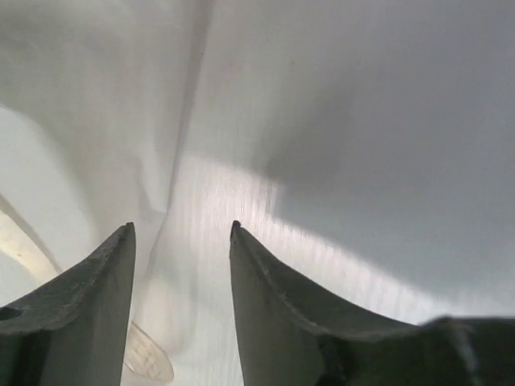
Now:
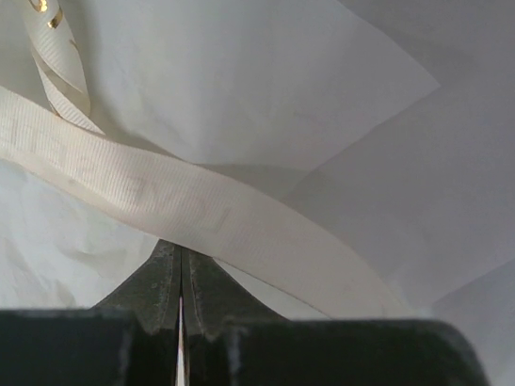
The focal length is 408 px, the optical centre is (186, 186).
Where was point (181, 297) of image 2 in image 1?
on the gripper
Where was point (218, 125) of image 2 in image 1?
[32, 121]
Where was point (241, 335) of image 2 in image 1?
on the gripper
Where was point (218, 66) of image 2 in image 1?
[16, 88]
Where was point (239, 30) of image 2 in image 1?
[15, 64]
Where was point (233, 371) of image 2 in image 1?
on the gripper
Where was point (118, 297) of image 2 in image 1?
on the gripper
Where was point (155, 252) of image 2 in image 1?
on the gripper
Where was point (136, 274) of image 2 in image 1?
on the gripper
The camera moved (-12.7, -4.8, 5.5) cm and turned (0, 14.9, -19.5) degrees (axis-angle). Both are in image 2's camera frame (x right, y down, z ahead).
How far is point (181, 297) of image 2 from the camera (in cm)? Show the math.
Same point in image 1: it moves with the camera, so can't triangulate
Depth ~ 8.8 cm
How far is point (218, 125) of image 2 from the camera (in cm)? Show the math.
Same point in image 1: (32, 121)
Lens distortion: small
Corrected for the turn = (32, 121) rotated by (0, -14.9, 19.5) degrees = (-66, 38)
Parallax in x = -66 - 218 = -284 px
Pixels from centre = -66 - 186 = -252 px
Depth = (focal length * move right - pixels from centre * move ahead) / parallax = (408 * (-12.7) - (-252) * 5.5) / (-284) = (-5181.6 - (-1386)) / (-284) = -3795.6 / (-284) = 13.4 cm
